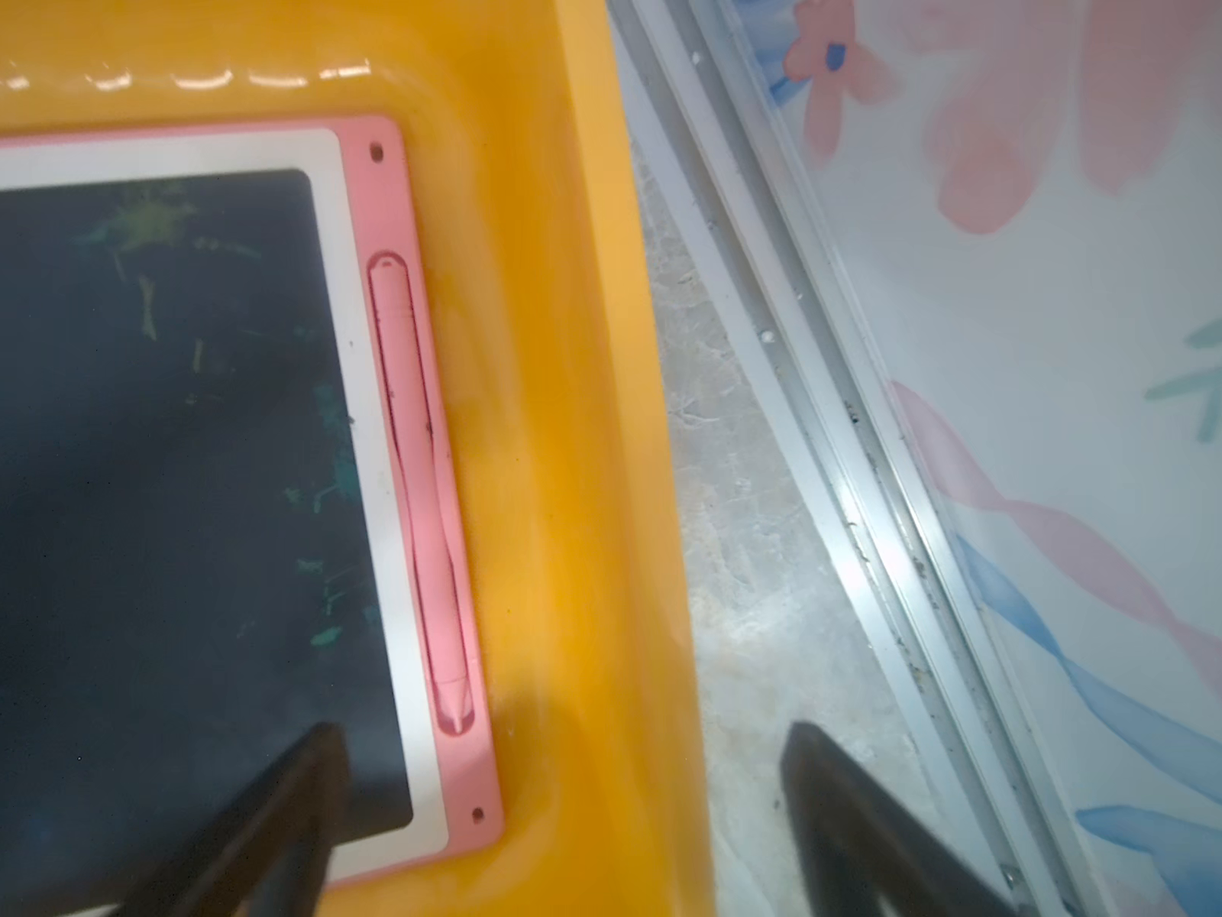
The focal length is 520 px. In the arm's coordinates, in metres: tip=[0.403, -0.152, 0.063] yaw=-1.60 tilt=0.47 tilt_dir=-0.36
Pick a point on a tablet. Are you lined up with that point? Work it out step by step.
Tablet: at (157, 507)
Spot straight below the gripper: (546, 638)
Error right in the image ≈ -0.099 m
Error up in the image ≈ 0.037 m
Image right, in the arm's axes = (cos(yaw), sin(yaw)) = (cos(-1.60), sin(-1.60)) = (-0.029, -1.000)
Image up, in the arm's axes = (-sin(yaw), cos(yaw)) = (1.000, -0.029)
Move = error right × image right + error up × image up = -0.099 × (-0.029, -1.000) + 0.037 × (1.000, -0.029) = (0.040, 0.098) m
New position = tip + move = (0.403, -0.152) + (0.040, 0.098) = (0.443, -0.054) m
Distance to move = √(0.040² + 0.098²) = 0.106 m
Lined up (within 0.02 m)? 0.106 ≥ 0.02, so no
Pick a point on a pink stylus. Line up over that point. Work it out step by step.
Pink stylus: at (386, 269)
Spot straight below the gripper: (546, 638)
Error right in the image ≈ -0.044 m
Error up in the image ≈ 0.096 m
Image right, in the arm's axes = (cos(yaw), sin(yaw)) = (cos(-1.60), sin(-1.60)) = (-0.029, -1.000)
Image up, in the arm's axes = (-sin(yaw), cos(yaw)) = (1.000, -0.029)
Move = error right × image right + error up × image up = -0.044 × (-0.029, -1.000) + 0.096 × (1.000, -0.029) = (0.097, 0.041) m
New position = tip + move = (0.403, -0.152) + (0.097, 0.041) = (0.500, -0.111) m
Distance to move = √(0.097² + 0.041²) = 0.105 m
Already lined up (within 0.02 m)? 0.105 ≥ 0.02, so no
